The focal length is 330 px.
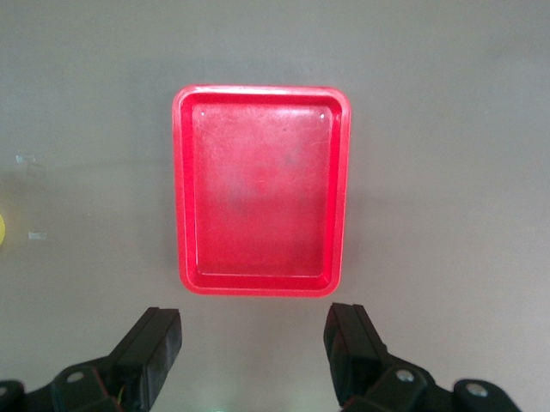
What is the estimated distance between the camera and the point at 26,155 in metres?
0.539

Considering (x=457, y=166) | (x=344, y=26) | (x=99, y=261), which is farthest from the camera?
(x=99, y=261)

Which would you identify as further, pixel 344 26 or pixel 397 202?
pixel 397 202

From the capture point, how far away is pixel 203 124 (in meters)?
0.524

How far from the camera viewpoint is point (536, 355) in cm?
60.5

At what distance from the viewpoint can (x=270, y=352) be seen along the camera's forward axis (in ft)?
2.001

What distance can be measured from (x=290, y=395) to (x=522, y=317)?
44.4 centimetres

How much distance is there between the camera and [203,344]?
0.609m

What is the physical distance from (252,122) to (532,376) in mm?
688

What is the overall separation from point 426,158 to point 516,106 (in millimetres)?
156

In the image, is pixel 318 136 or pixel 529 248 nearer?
pixel 318 136

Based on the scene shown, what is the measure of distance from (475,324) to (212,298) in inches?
18.67

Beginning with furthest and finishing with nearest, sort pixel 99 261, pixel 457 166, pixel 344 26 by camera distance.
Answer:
pixel 99 261
pixel 457 166
pixel 344 26

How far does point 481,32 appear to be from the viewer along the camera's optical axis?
491mm

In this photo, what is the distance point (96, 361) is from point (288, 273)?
0.462 metres

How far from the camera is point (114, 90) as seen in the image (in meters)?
0.516

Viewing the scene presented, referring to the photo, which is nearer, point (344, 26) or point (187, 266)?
point (344, 26)

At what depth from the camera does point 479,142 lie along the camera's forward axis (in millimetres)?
525

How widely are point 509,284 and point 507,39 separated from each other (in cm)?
40.0

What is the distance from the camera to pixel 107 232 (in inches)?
22.26

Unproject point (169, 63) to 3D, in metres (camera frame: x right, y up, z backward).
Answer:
(-0.165, 0.220, -0.506)

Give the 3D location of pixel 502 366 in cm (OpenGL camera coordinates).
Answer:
(41.7, -29.5, -61.1)

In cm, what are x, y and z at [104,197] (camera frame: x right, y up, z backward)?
(-28.9, 1.6, -55.3)
